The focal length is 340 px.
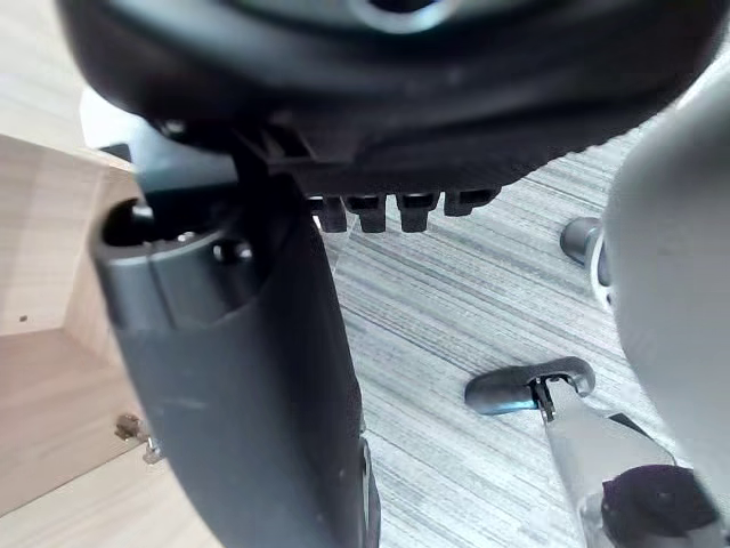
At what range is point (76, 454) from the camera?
0.474 meters

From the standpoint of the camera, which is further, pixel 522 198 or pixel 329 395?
pixel 522 198

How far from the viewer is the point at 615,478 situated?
25.2cm

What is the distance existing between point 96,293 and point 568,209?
0.875 meters

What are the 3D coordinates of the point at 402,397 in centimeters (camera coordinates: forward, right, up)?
(61.9, 5.2, -21.5)

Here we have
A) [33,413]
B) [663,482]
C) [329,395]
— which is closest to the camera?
[329,395]

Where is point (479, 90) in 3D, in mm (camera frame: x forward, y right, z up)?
(43, 13, 24)

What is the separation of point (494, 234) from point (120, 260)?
584 millimetres

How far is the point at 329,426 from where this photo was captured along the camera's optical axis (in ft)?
0.198

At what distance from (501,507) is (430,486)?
120 millimetres

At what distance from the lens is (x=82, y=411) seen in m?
0.540

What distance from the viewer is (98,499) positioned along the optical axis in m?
0.442

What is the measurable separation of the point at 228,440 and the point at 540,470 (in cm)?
66.4

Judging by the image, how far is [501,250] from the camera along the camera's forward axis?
1.875ft

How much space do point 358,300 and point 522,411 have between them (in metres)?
0.335

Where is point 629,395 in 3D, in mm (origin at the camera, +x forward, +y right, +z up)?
(533, 398, -182)

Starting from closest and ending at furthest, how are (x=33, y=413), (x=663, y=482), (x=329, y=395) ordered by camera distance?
(x=329, y=395) → (x=663, y=482) → (x=33, y=413)

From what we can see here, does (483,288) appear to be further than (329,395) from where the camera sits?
Yes

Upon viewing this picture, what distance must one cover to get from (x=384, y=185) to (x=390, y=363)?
0.580 meters

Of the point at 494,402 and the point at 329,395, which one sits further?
the point at 494,402

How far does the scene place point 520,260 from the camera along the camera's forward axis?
564 mm

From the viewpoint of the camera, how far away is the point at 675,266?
14.1 cm

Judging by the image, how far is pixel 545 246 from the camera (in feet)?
1.821
